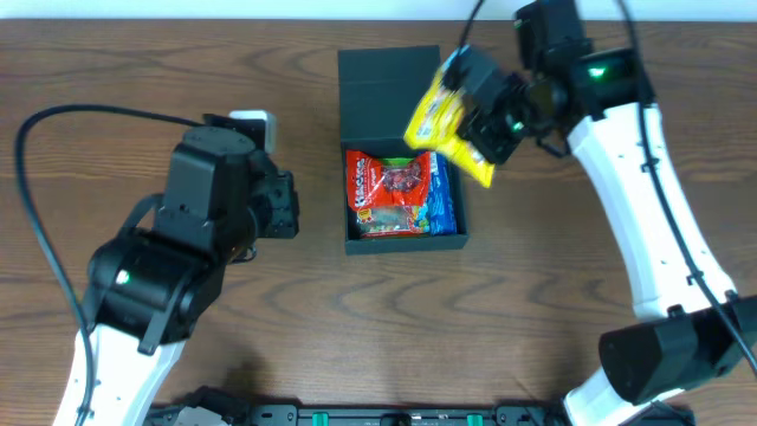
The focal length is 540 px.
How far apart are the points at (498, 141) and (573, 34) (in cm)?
14.9
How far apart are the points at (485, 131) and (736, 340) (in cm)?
31.9
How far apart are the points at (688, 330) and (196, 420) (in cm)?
53.4
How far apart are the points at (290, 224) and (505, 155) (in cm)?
26.7
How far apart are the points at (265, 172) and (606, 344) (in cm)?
36.8
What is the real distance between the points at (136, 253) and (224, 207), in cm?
7.7
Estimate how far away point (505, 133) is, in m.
0.622
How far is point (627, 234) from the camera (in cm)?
45.9
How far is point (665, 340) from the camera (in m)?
0.402
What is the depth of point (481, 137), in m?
0.623
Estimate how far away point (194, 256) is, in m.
0.411
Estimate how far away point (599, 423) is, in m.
0.610
